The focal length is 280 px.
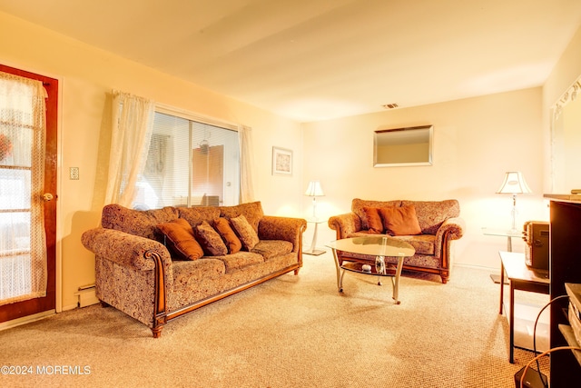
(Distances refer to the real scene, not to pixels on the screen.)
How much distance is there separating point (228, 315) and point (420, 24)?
2.86 m

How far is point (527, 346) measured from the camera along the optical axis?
1.89 meters

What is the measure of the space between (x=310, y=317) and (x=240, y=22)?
248 centimetres

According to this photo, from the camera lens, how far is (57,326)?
223cm

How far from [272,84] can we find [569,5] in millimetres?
2734

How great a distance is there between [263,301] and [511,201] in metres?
3.47

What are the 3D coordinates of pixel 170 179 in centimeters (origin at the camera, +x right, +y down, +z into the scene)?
(-144, -17, 339)

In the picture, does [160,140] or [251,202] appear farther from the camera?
[251,202]

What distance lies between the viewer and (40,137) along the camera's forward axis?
7.76 ft

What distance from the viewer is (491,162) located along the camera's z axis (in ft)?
12.8

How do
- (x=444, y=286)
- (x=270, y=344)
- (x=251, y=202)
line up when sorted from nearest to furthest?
(x=270, y=344) < (x=444, y=286) < (x=251, y=202)

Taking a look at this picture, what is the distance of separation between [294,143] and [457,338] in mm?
4092

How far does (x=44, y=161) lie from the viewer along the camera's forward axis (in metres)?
2.40

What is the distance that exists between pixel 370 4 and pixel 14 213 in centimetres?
315

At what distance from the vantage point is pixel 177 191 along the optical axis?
3.48 m

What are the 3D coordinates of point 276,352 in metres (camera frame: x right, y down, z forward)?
(-0.09, 1.05, 1.88)

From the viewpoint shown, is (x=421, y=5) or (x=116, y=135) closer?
(x=421, y=5)

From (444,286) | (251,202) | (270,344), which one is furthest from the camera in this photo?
(251,202)

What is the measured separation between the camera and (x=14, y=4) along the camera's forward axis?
6.87ft

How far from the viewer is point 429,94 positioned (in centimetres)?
390

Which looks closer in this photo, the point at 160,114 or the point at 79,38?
the point at 79,38

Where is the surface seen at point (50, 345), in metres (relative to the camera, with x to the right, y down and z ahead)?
(-1.65, 1.04, 1.95)

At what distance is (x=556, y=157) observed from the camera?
312 cm
